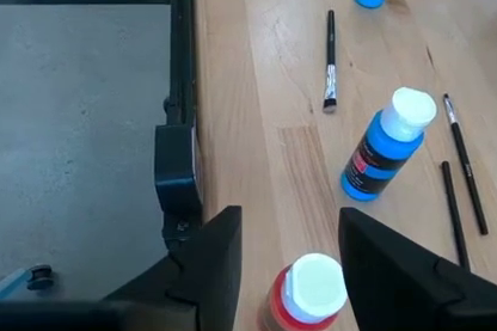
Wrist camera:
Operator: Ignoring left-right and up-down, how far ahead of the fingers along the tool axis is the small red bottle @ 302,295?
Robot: Around 3.6 centimeters
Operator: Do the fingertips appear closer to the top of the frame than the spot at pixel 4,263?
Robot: Yes
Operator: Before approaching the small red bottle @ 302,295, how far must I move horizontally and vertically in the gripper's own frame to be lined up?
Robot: Right by 0.8 centimeters / down by 5.5 centimeters
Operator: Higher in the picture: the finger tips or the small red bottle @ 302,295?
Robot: The finger tips
